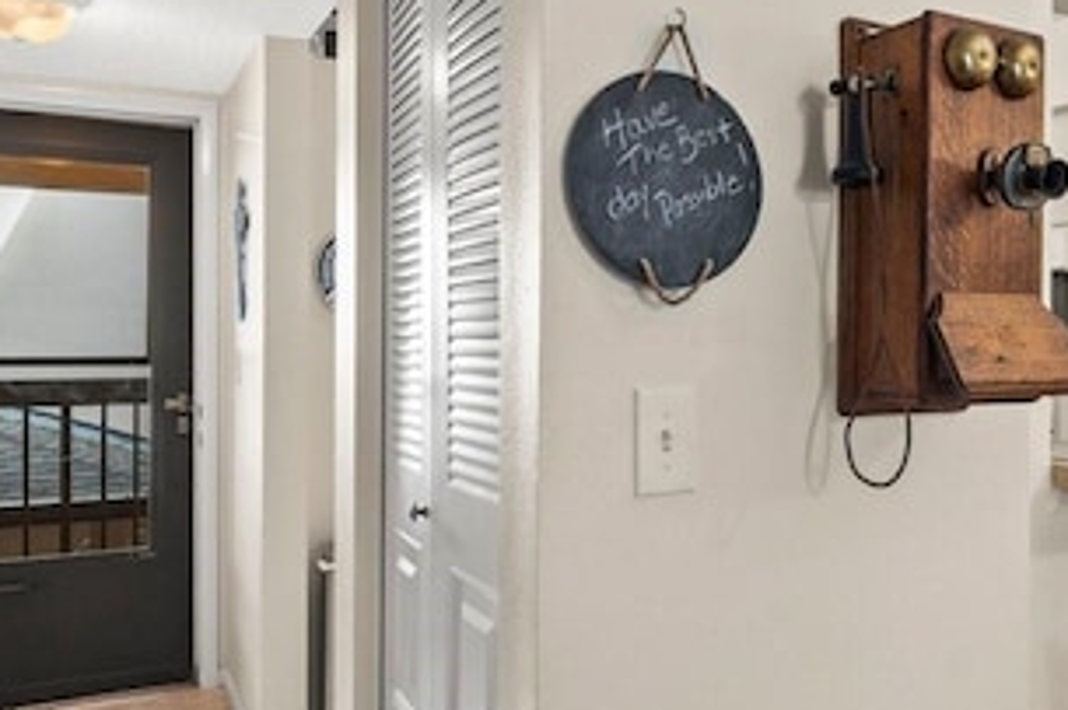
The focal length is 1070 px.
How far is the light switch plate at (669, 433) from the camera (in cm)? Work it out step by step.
Endpoints: (665, 384), (665, 496)
Actual span ≈ 13.5 cm
Apparent span = 496 - 384 = 112 px
Distance from the camera = focal length × actual span / apparent span = 1070 × 13.5 / 112 = 129.0 cm
